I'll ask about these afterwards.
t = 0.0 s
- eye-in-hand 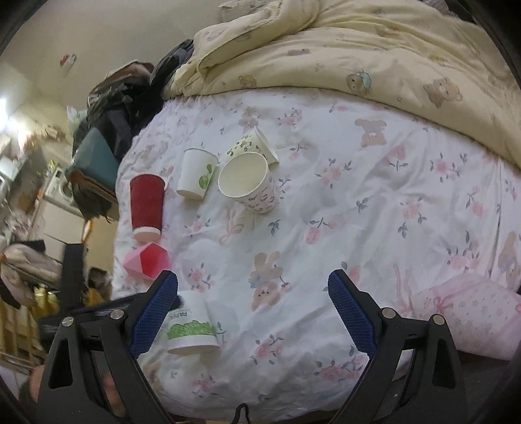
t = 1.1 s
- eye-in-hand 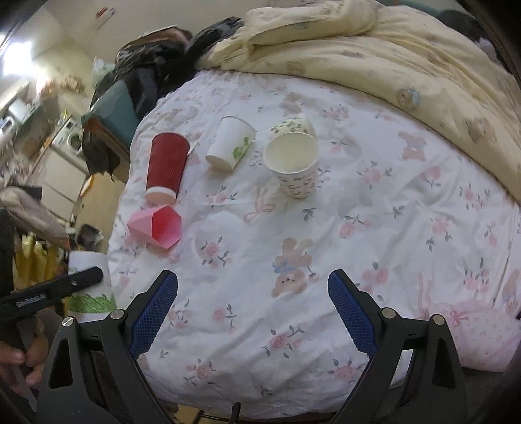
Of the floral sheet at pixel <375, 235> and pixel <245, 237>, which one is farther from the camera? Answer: pixel <245, 237>
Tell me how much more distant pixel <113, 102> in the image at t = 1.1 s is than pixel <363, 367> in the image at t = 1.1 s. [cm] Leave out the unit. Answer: 32.8
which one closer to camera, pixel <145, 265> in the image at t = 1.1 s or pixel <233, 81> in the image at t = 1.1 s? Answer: pixel <145, 265> in the image at t = 1.1 s
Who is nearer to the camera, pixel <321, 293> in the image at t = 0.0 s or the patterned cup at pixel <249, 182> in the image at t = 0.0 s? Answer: pixel <321, 293> in the image at t = 0.0 s
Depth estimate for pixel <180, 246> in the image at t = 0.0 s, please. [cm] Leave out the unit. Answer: 34.8
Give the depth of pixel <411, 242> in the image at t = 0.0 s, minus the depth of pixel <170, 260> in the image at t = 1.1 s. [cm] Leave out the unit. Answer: -12.7
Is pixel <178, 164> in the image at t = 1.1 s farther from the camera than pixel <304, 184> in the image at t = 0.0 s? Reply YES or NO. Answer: YES
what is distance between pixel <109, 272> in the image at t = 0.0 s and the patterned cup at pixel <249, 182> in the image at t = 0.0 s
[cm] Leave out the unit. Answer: 165.7
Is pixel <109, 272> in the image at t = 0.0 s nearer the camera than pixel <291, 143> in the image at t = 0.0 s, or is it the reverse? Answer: pixel <291, 143> in the image at t = 0.0 s
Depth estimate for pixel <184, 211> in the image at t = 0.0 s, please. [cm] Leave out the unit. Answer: 37.8
